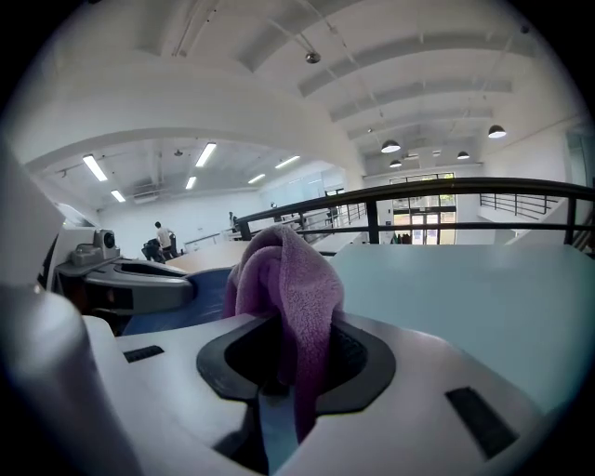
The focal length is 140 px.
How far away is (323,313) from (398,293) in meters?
0.303

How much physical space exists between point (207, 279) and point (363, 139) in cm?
646.9

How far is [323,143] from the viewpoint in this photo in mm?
3335

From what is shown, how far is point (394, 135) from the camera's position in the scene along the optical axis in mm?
3956

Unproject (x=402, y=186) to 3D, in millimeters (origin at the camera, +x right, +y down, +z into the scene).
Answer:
(524, -271, 592)

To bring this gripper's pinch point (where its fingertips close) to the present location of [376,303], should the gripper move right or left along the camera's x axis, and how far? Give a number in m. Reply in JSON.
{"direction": "right", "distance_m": 0.176}

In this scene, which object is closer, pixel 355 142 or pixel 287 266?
pixel 287 266

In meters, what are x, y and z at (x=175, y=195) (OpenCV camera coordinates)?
(-4.419, -1.566, 3.903)

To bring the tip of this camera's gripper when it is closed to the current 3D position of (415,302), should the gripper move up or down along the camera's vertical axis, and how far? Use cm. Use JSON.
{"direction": "down", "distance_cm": 8.0}

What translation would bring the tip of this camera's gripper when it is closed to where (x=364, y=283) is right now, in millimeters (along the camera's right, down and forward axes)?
(185, 65, 242)

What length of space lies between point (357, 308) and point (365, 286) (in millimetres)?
84

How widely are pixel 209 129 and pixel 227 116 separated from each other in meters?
0.363

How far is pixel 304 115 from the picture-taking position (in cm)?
264.9

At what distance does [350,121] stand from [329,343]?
5.445 metres

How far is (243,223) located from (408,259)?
1.661 m

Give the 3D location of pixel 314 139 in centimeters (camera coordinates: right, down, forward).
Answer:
(39.0, -249.7, 305.7)

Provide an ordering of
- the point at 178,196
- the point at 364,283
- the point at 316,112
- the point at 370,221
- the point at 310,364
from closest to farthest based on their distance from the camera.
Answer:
the point at 310,364
the point at 364,283
the point at 370,221
the point at 316,112
the point at 178,196

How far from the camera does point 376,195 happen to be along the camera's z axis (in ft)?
2.234

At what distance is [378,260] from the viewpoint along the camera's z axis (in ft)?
1.458

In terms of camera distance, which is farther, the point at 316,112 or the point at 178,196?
the point at 178,196

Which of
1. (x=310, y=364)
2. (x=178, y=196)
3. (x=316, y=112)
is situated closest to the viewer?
(x=310, y=364)

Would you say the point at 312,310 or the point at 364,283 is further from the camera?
the point at 364,283

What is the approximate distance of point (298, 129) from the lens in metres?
2.579

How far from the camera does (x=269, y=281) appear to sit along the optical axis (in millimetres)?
91

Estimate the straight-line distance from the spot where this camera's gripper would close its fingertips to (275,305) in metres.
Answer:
0.022

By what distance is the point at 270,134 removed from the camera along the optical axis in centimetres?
202.4

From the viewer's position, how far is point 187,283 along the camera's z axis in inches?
4.32
